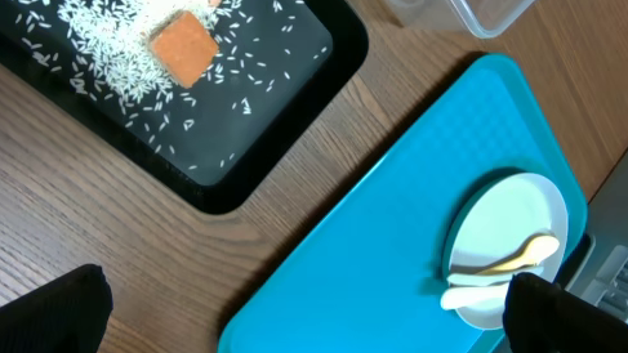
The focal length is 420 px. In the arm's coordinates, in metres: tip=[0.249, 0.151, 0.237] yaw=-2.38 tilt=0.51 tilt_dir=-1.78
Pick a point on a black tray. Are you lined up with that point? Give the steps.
Black tray: at (213, 184)
Where the gripper would land: (171, 129)
Gap right in the image ≈ 0.029 m
Gap up in the image ≈ -0.046 m
Image right, in the arm's axes = (cos(yaw), sin(yaw)) = (cos(-2.38), sin(-2.38)) = (-0.724, -0.690)
Image up, in the arm's axes = (-sin(yaw), cos(yaw)) = (0.690, -0.724)
Move = gap right · image right + gap up · image up = 0.029 · (-0.724, -0.690) + (-0.046) · (0.690, -0.724) = (-0.053, 0.013) m
Goal = tip + move = (0.249, 0.151) + (-0.053, 0.013) = (0.196, 0.164) m
Distance to move = √((-0.053)² + 0.013²) = 0.055 m
Lined up (within 0.02 m)? 0.055 ≥ 0.02, so no
